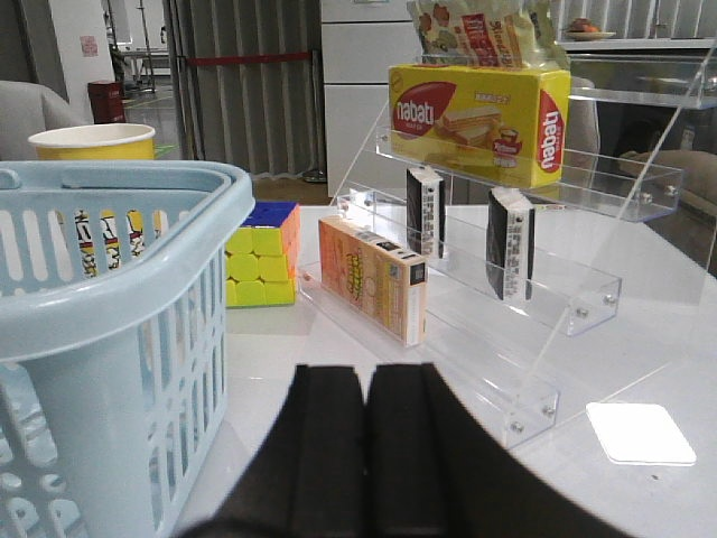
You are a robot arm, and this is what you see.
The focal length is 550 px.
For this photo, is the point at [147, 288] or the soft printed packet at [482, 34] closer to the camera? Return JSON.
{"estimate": "point at [147, 288]"}

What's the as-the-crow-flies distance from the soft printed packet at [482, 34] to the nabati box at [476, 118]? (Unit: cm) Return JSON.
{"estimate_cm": 8.1}

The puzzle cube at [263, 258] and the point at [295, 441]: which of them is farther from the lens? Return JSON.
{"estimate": "puzzle cube at [263, 258]"}

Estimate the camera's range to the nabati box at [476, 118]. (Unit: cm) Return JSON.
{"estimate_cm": 47.9}

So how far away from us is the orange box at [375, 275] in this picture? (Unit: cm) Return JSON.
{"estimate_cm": 50.7}

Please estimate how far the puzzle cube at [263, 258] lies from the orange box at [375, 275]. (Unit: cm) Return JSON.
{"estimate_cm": 12.5}

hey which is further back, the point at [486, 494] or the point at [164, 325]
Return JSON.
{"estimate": "point at [164, 325]"}

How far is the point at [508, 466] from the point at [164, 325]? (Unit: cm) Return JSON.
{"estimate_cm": 21.8}

